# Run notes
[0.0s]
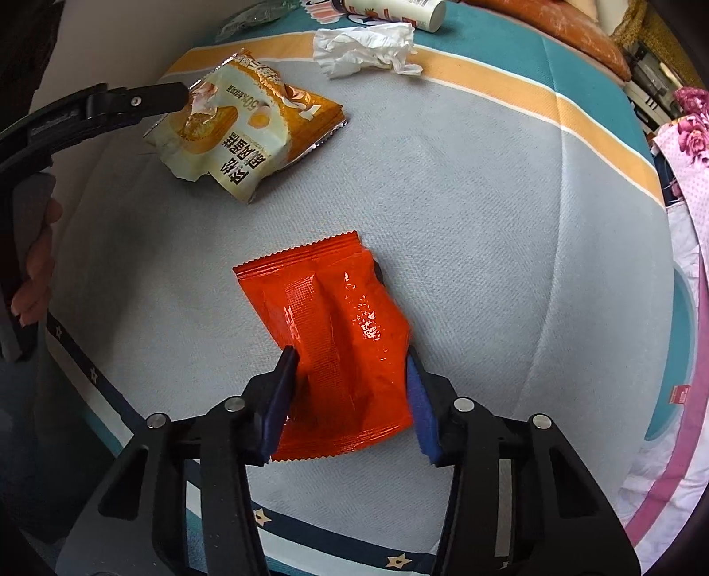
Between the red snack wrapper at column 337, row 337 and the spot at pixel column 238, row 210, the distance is 0.098 meters.
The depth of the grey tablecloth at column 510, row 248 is 0.128 meters.
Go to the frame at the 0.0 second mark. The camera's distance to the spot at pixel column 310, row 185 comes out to 0.147 meters.
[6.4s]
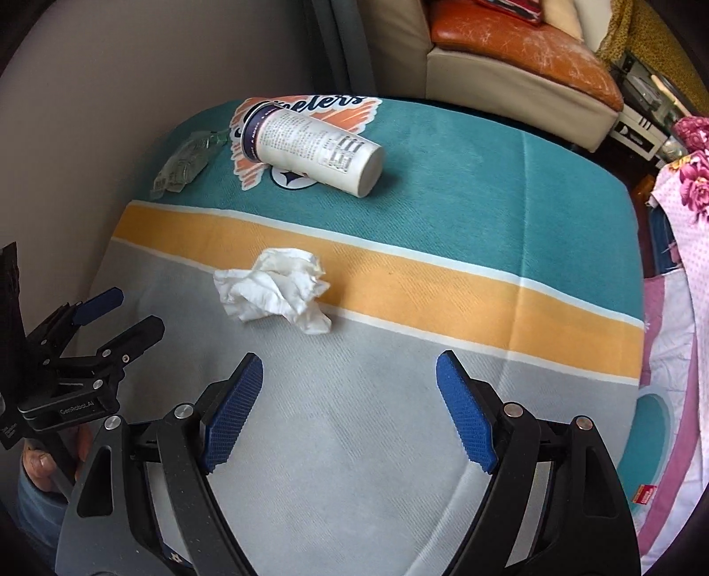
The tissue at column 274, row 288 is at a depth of 0.154 meters.
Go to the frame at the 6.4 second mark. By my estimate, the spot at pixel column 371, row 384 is 0.163 meters from the camera.
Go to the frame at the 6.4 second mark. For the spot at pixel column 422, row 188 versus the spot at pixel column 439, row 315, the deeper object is the spot at pixel column 422, row 188.
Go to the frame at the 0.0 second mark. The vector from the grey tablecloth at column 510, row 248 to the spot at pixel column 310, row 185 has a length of 0.117 meters.
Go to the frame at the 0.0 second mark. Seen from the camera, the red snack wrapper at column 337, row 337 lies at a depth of 0.110 meters.
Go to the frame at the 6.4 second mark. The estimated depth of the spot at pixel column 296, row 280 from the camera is 0.161 meters.
